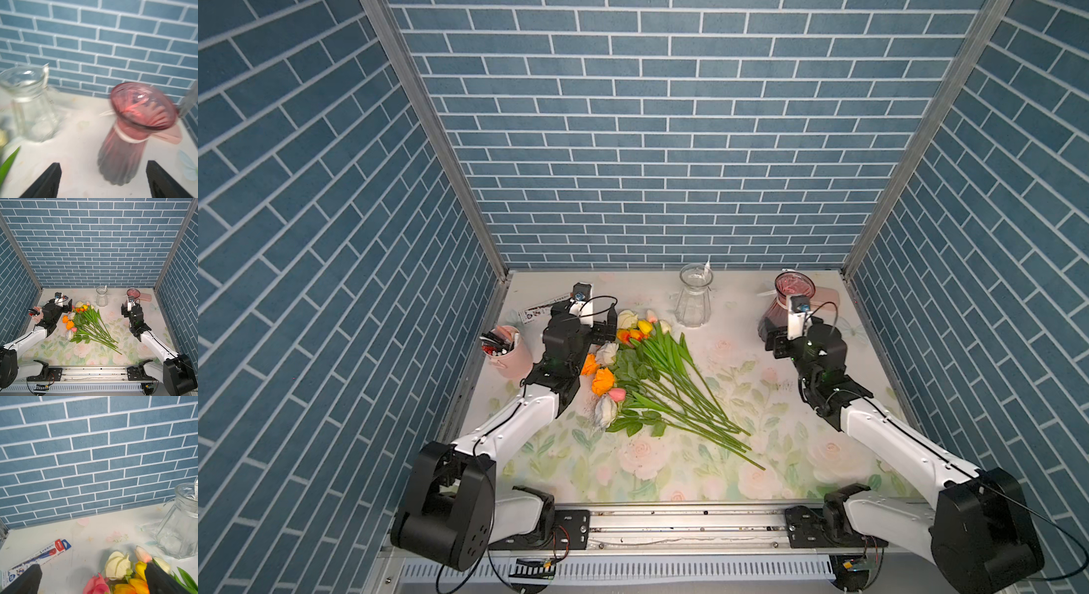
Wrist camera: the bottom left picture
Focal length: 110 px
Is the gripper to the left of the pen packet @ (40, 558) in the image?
no

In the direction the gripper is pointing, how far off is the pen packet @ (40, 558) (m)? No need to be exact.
0.18m

